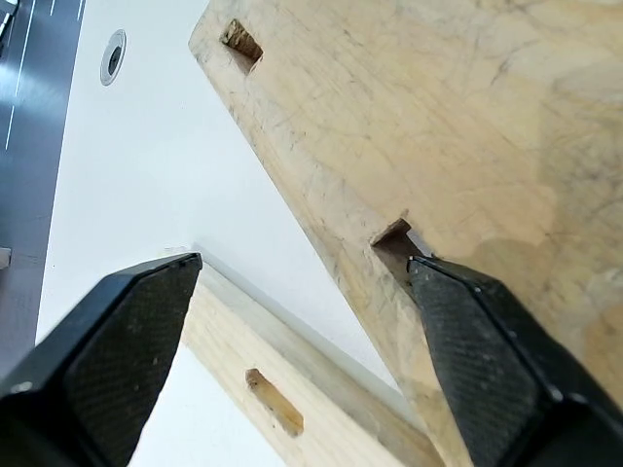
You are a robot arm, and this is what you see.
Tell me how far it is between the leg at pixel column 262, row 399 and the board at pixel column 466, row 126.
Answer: Around 12.8cm, point to point.
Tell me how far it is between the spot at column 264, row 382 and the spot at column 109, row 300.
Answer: Around 8.6cm, point to point.
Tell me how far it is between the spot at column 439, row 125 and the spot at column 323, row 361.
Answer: Around 9.9cm, point to point.
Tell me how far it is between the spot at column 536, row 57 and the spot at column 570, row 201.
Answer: Around 4.9cm, point to point.
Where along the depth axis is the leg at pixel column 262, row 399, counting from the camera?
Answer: Depth: 12.4cm.
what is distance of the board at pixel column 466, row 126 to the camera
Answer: The depth is 9.6cm.
